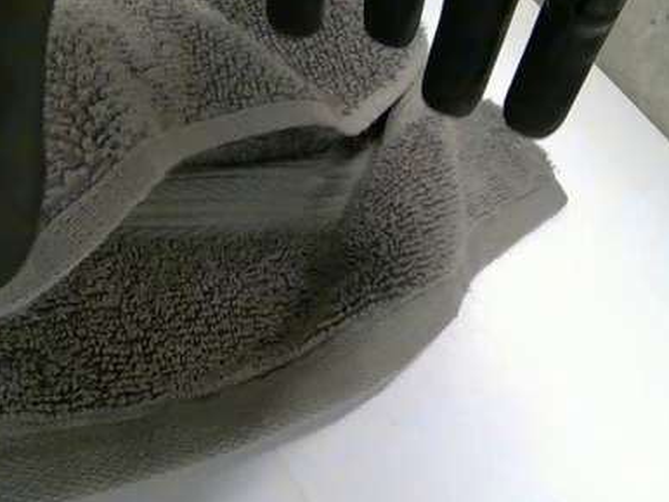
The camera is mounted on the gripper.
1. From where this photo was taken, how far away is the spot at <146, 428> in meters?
The depth at the spot at <146, 428> is 0.162 meters.
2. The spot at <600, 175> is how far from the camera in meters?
By my estimate, the spot at <600, 175> is 0.448 meters from the camera.
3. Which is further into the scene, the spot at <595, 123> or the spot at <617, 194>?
Between the spot at <617, 194> and the spot at <595, 123>, the one that lies farther from the camera is the spot at <595, 123>.
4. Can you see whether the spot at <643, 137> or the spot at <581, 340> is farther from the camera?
For the spot at <643, 137> versus the spot at <581, 340>, the deeper object is the spot at <643, 137>.
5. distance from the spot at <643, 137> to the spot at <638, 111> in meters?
distance from the spot at <643, 137> to the spot at <638, 111> is roughly 0.054 meters
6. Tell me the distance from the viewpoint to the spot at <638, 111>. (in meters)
From the lens, the spot at <638, 111> is about 0.608 meters away.
